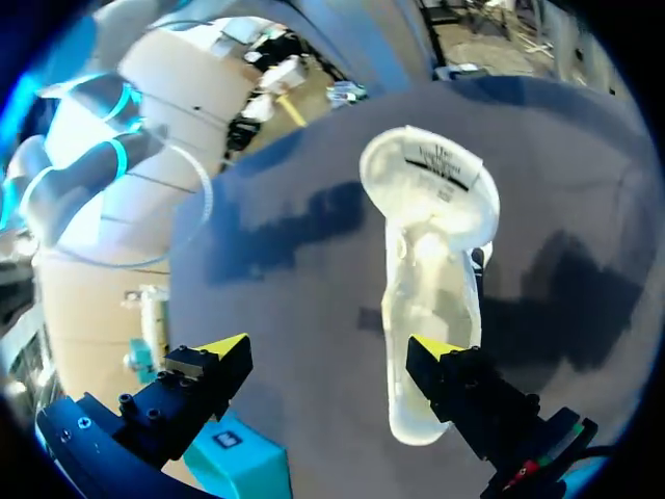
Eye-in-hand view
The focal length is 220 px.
1. Could you estimate how far pixel (191,180) is from the camera?
170.7 cm
2. What depth does the camera see pixel (437,276) at?
14.2 cm
3. distance from camera to pixel (264,408)?
34.0 cm
